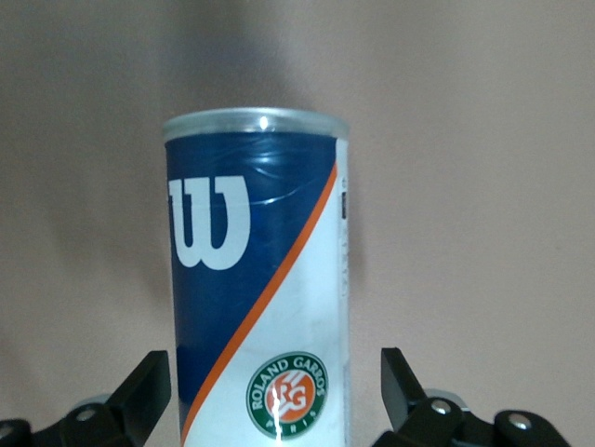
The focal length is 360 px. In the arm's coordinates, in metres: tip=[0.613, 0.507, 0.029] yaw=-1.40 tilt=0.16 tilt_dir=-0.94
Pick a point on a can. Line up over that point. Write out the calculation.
Can: at (257, 174)
Spot straight below the gripper: (275, 356)
Offset right in the image ~ -0.009 m
Offset up in the image ~ 0.077 m
Image right, in the arm's axes = (cos(yaw), sin(yaw)) = (cos(-1.40), sin(-1.40)) = (0.170, -0.985)
Image up, in the arm's axes = (-sin(yaw), cos(yaw)) = (0.985, 0.170)
Move = offset right * image right + offset up * image up = -0.009 * (0.170, -0.985) + 0.077 * (0.985, 0.170) = (0.074, 0.022) m
New position = tip + move = (0.613, 0.507) + (0.074, 0.022) = (0.687, 0.529) m
Length of the move = sqrt(0.074**2 + 0.022**2) = 0.077 m
Lined up already (within 0.02 m)? 0.077 >= 0.02, so no
